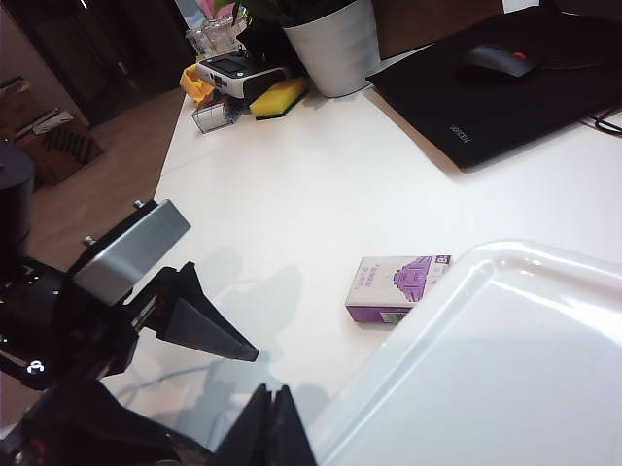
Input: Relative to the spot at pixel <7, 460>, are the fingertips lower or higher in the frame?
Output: Higher
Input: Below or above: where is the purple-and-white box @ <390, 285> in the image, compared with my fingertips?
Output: Above
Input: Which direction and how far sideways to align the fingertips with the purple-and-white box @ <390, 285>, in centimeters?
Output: Right 6 cm
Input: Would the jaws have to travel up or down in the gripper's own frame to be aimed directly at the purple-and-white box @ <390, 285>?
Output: Down
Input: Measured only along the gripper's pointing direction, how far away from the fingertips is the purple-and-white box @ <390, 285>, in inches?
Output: ~8 in
